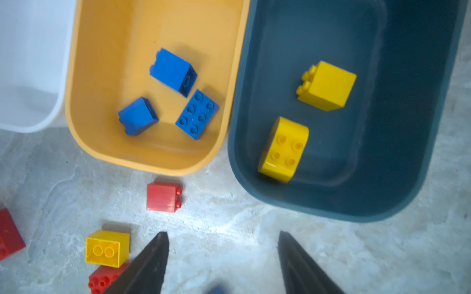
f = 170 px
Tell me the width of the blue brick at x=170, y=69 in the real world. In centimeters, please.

3.2 centimeters

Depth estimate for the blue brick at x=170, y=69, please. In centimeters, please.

18.3 centimeters

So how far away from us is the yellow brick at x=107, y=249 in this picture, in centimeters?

21.4 centimeters

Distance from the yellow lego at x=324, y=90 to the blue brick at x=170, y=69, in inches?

6.5 inches

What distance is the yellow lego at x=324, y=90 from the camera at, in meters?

0.168 meters

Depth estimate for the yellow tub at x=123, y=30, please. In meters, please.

0.208 meters

